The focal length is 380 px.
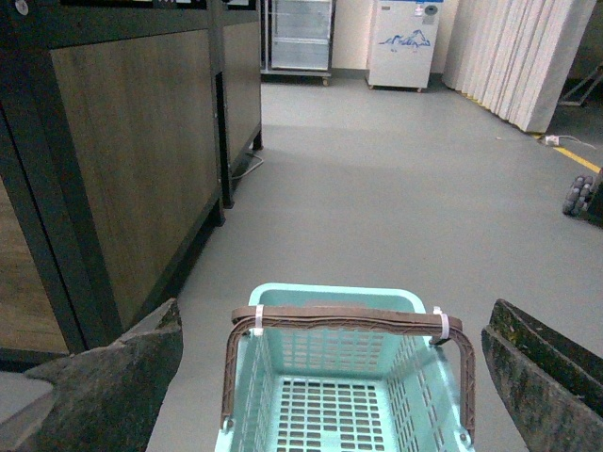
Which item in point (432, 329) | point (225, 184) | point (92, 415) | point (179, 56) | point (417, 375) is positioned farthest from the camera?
point (225, 184)

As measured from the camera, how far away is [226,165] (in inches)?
48.30

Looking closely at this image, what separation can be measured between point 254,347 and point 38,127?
386 millimetres

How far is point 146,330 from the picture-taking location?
0.082 meters

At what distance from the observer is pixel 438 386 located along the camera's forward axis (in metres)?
0.466

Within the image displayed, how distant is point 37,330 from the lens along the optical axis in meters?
0.598

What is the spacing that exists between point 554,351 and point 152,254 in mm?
732

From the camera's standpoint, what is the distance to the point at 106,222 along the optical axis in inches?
22.05

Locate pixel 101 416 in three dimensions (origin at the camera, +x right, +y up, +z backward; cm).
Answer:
(-3.6, -3.3, -6.7)

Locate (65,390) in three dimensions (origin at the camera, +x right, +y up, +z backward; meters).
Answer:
(-0.038, -0.026, -0.060)

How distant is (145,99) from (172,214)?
0.254 meters

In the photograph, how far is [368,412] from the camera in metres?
0.645

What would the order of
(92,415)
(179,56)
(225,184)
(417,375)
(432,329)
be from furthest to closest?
1. (225,184)
2. (179,56)
3. (417,375)
4. (432,329)
5. (92,415)

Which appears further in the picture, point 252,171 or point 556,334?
point 252,171

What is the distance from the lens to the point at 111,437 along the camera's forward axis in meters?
0.069

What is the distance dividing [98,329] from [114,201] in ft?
0.644

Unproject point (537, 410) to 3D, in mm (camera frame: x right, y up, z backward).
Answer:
(49, -37, -77)

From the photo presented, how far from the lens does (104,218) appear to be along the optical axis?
0.551 m

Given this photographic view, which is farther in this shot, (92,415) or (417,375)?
(417,375)

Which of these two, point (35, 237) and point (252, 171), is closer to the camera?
point (35, 237)

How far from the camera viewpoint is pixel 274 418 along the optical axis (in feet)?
2.083

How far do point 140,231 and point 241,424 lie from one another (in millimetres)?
390

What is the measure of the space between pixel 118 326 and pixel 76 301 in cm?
8.0
